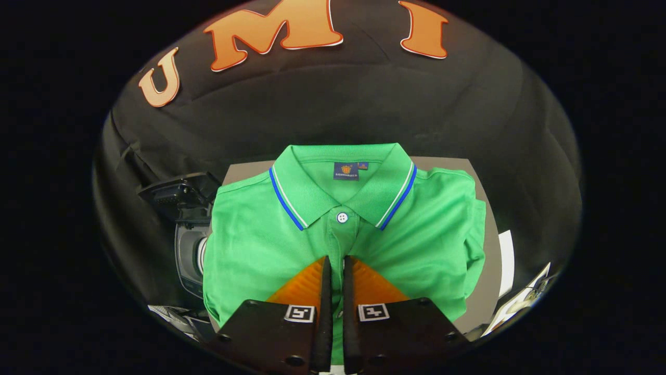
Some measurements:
Question: Please report the distance between the lens and pixel [220, 235].
Answer: 14.8 cm

Question: Please report the distance between the lens and pixel [445, 195].
Answer: 15.7 cm

Question: Please report the distance between the lens and pixel [320, 197].
Answer: 16.8 cm

Question: Please report the distance between the lens and pixel [447, 124].
Answer: 54.1 cm

Question: Please report the distance between the lens and pixel [289, 108].
Answer: 48.3 cm

Question: Please report the distance between the lens and pixel [326, 247].
Answer: 14.4 cm

Question: What is the depth value of pixel [439, 201]?
Answer: 15.4 cm

Question: How far does pixel [439, 201] sit from pixel [320, 197]?
Answer: 12.7 cm

